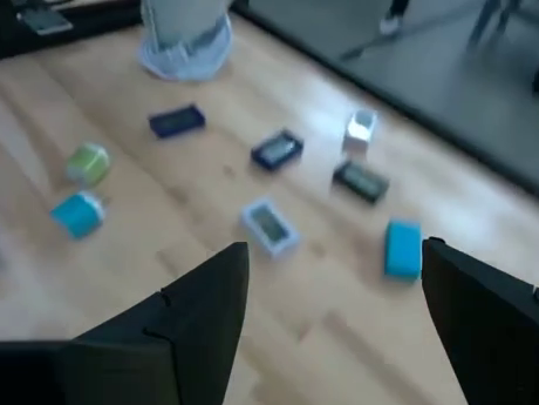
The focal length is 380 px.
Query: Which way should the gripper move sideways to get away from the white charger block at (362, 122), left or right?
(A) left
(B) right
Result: A
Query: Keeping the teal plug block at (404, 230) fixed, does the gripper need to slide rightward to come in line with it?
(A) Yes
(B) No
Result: A
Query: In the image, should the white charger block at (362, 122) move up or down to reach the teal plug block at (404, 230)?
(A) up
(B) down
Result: B
